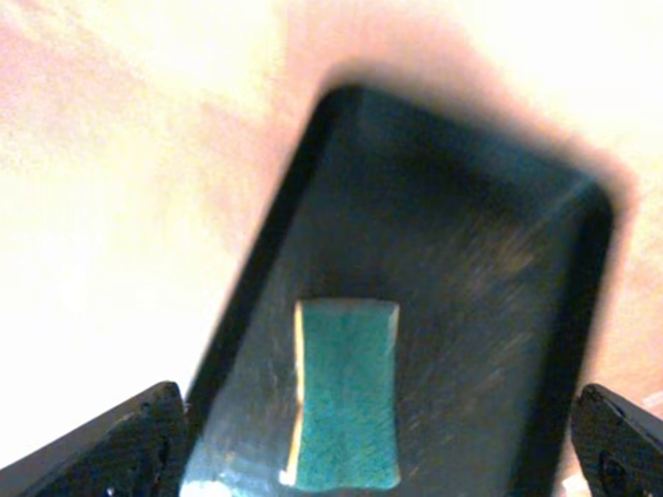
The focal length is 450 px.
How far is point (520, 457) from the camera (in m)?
0.26
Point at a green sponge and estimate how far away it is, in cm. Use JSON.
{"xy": [344, 394], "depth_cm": 25.1}
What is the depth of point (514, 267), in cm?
28.5
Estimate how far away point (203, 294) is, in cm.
25.9
